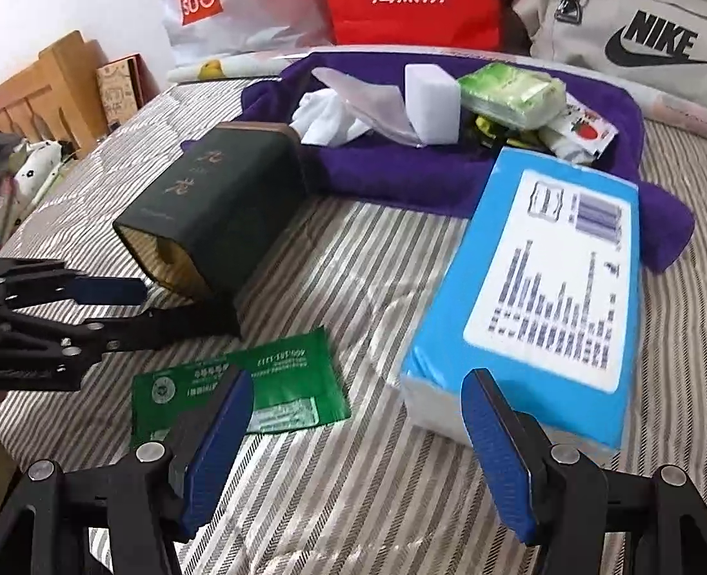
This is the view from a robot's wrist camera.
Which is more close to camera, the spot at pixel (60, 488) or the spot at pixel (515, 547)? The closer one is the spot at pixel (60, 488).
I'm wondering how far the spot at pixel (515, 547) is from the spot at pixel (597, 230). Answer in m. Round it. They're about 0.15 metres apart.
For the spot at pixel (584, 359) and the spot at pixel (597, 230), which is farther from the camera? Looks like the spot at pixel (597, 230).
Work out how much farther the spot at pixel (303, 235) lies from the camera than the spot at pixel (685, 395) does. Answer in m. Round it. Around 0.12 metres, I think.
